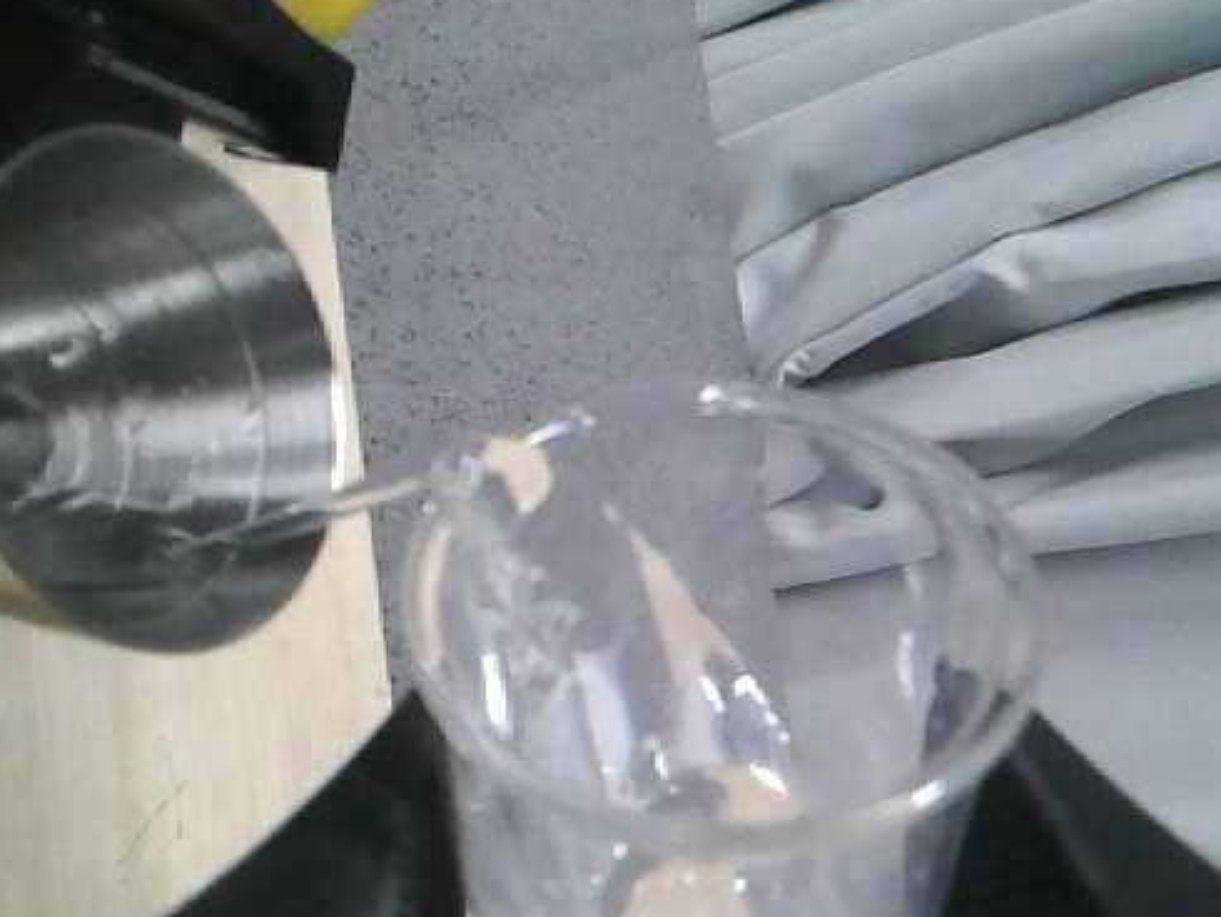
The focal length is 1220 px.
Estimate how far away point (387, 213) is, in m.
0.372
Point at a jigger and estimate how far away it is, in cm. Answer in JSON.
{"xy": [125, 387], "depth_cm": 12.6}
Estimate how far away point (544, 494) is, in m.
0.117
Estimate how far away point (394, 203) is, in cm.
37.5
